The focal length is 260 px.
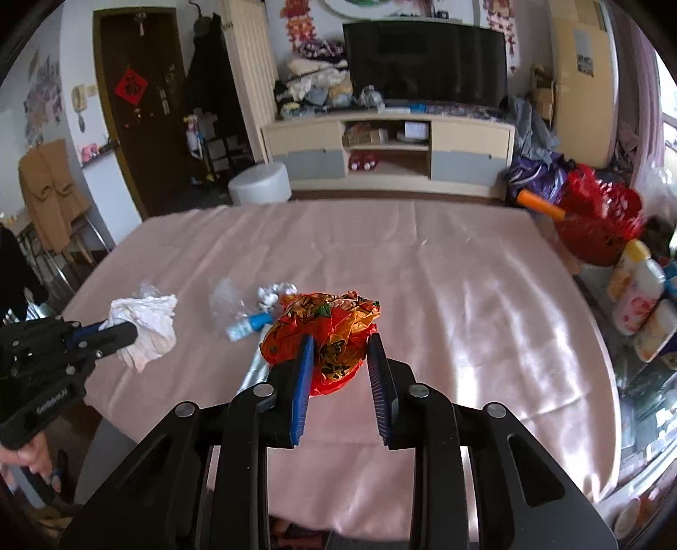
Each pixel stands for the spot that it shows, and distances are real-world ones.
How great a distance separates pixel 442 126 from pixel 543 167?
0.65m

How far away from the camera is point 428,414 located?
2.51 inches

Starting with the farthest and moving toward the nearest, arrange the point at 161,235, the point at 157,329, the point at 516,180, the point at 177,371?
the point at 516,180 → the point at 161,235 → the point at 177,371 → the point at 157,329

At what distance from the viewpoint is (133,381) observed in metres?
0.24

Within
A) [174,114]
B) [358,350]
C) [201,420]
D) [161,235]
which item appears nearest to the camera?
[201,420]

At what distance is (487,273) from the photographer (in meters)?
0.32

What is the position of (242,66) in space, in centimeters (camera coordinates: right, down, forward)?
(-55.0, -122.0, 104.9)

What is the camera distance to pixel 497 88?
1.15 metres

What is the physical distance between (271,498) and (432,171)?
1.53 metres

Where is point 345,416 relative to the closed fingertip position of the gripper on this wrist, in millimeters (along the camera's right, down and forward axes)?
(5, 86, 81)

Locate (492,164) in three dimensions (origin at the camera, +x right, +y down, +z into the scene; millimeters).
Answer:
(871, -641, 1180)

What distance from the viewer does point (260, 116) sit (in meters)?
1.34

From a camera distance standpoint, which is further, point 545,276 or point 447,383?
point 545,276

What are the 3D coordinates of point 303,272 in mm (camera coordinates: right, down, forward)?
(-49, -9, 368)

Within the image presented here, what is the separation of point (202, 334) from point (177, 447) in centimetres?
28.6

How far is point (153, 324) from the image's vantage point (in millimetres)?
154

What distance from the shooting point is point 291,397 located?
0.07 m

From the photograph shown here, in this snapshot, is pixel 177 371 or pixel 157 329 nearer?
pixel 157 329

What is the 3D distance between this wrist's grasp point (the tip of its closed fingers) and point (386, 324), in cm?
16.3

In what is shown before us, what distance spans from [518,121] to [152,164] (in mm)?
2738

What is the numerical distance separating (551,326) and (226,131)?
2.28 m

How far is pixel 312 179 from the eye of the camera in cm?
154.6

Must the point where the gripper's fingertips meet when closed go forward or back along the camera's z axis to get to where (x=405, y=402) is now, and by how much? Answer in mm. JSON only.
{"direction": "back", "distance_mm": 55}

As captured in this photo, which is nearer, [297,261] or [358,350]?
[358,350]

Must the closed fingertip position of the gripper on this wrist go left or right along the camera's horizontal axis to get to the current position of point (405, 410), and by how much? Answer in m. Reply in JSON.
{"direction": "right", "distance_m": 0.020}

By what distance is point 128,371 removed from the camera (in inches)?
10.01

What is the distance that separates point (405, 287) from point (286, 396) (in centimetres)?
26.8
